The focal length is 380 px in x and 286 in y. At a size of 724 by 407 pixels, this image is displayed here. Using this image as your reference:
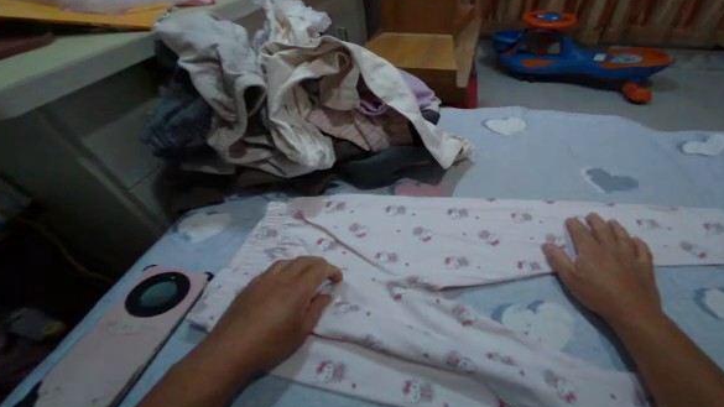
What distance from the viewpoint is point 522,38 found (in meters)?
1.615

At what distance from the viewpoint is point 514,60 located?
1.715 m

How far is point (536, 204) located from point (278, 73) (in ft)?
1.316

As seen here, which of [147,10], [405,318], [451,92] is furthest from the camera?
[451,92]

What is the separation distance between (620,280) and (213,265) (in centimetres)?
43.3

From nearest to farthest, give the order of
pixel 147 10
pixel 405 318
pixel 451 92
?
pixel 405 318
pixel 147 10
pixel 451 92

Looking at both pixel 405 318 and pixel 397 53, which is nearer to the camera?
pixel 405 318

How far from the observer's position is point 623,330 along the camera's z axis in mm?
345

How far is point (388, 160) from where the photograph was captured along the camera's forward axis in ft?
1.727

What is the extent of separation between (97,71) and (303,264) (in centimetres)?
34.5

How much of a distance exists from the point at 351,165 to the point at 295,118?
0.111 metres

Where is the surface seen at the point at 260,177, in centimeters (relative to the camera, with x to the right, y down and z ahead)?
(-13.5, -5.1, 54.5)

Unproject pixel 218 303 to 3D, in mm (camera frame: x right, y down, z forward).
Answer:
(-136, 123, 426)

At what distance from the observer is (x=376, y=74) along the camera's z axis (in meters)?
0.471

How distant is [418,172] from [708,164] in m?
0.452

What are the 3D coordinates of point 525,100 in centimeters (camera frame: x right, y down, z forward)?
(69.9, -58.3, 149.9)

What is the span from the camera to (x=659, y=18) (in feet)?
5.044

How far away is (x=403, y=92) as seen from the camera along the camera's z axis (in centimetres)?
47.1

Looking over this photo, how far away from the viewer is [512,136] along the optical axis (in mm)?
627

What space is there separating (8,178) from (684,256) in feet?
2.940

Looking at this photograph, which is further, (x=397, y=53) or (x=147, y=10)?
(x=397, y=53)

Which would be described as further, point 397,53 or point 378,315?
point 397,53

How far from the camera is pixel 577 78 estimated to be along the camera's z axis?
1.621 m
